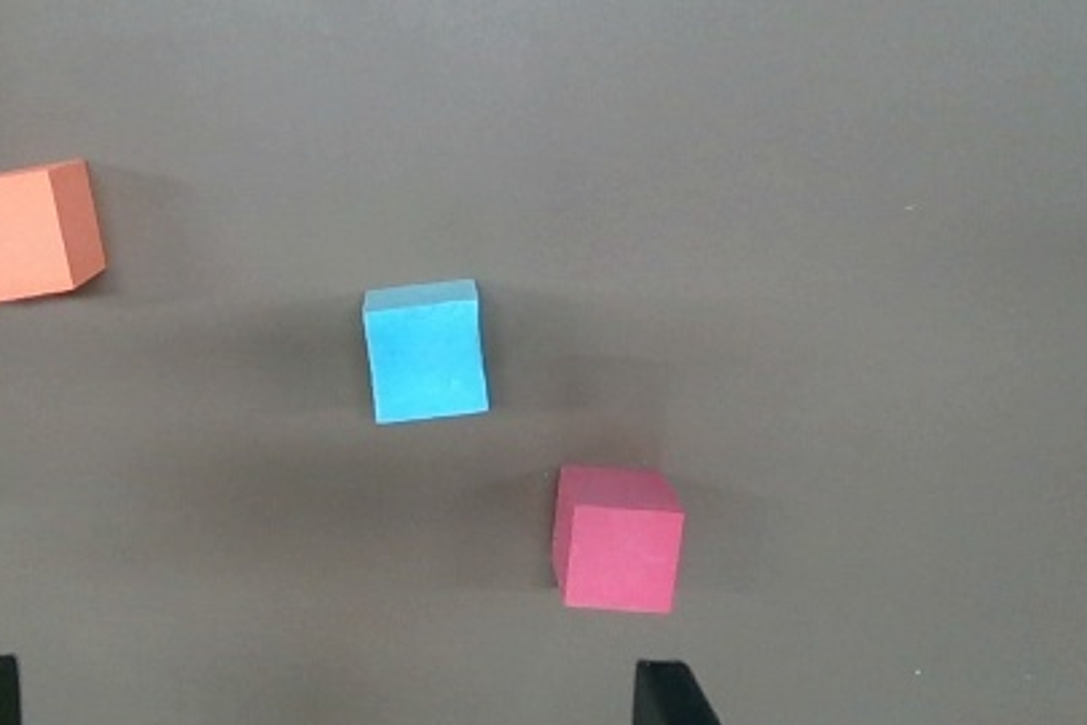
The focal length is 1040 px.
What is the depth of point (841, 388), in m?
0.596
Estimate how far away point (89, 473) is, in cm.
61.4
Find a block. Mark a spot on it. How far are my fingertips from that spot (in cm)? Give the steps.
Where the fingertips would meet: at (332, 684), depth ≈ 16.4 cm
Block: at (22, 232), depth ≈ 52.1 cm
Forward = object depth − fingertip depth = 52.1 − 16.4 = 35.7 cm
Right of the fingertips ≈ -17.8 cm
Down from the fingertips ≈ -9.2 cm
Straight-line distance = √(forward² + right² + down²) = √(35.7² + (-17.8)² + (-9.2)²) = 40.9 cm
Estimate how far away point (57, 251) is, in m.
0.523
